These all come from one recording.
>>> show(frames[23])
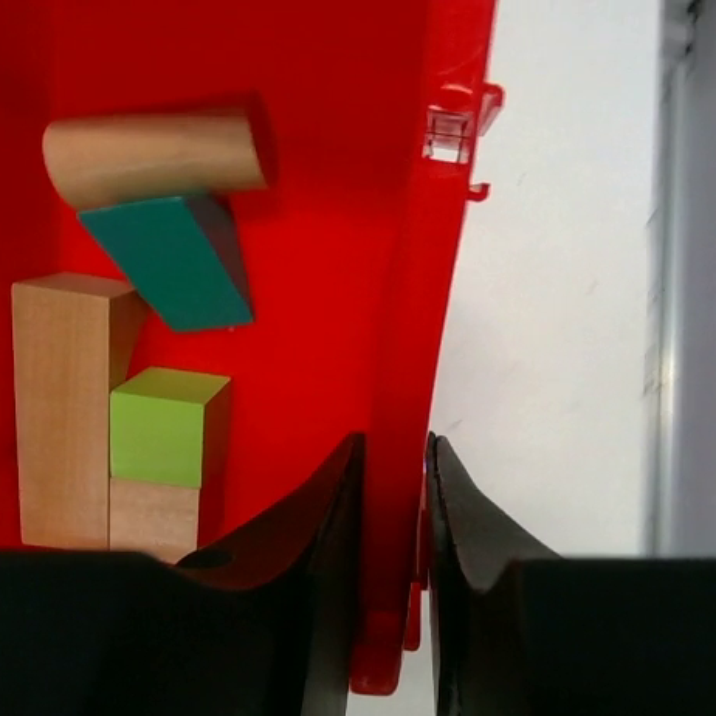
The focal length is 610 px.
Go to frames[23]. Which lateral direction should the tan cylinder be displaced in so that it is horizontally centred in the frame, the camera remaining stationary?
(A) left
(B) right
B
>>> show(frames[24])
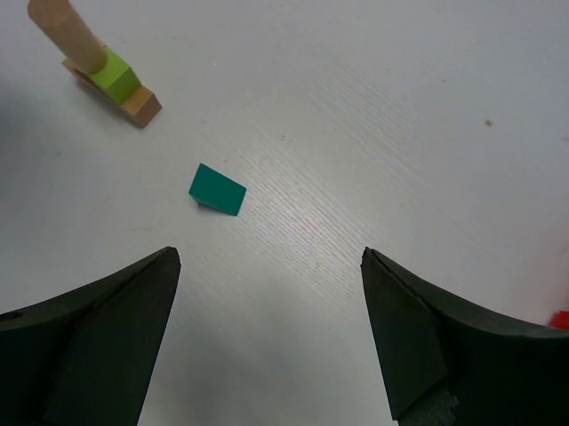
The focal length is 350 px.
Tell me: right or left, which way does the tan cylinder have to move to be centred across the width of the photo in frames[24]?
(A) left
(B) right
B
